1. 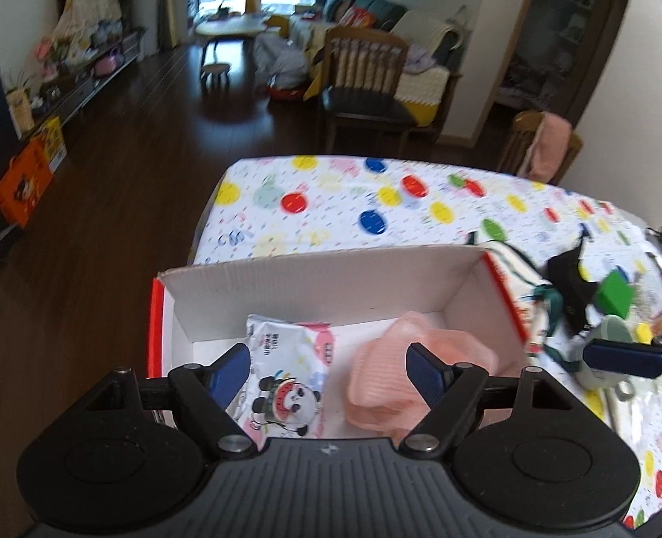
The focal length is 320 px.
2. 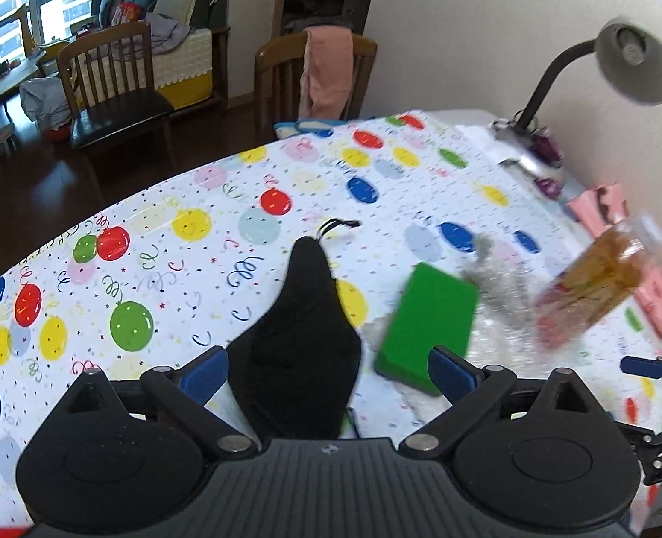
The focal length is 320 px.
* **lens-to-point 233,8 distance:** 50 inches
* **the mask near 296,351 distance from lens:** 9 inches
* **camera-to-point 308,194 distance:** 14 inches
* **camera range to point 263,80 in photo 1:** 86 inches
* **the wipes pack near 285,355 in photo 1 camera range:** 10 inches
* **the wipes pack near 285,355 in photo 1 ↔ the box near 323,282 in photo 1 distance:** 3 inches
